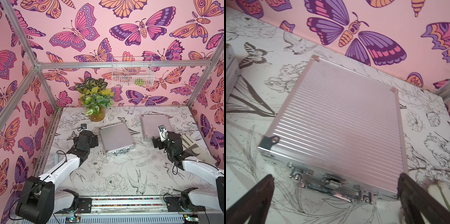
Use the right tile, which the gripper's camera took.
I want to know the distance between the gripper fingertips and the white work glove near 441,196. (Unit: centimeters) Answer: around 25.5 centimeters
